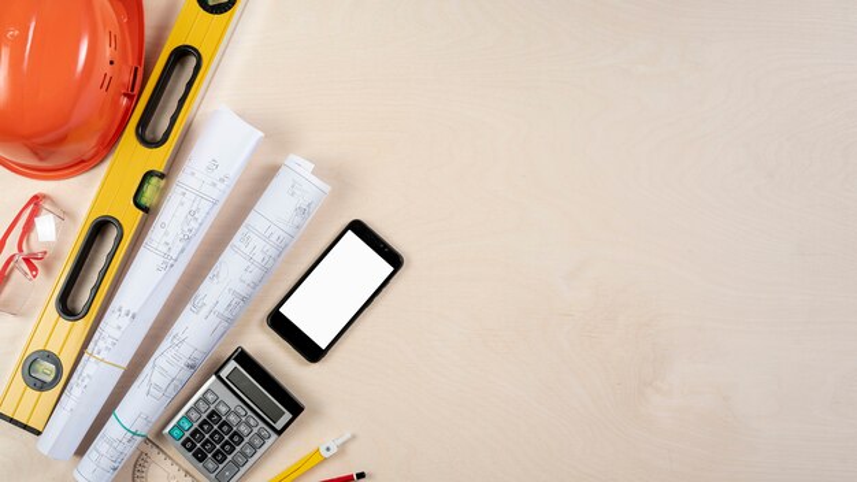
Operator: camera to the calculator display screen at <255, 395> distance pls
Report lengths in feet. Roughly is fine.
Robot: 4ft.
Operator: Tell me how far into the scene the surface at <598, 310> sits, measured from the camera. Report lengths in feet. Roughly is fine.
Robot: 4ft.
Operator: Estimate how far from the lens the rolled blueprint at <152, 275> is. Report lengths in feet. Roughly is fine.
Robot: 4ft.
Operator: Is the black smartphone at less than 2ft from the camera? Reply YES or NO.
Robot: NO.
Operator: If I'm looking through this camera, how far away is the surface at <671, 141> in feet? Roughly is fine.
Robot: 4ft.
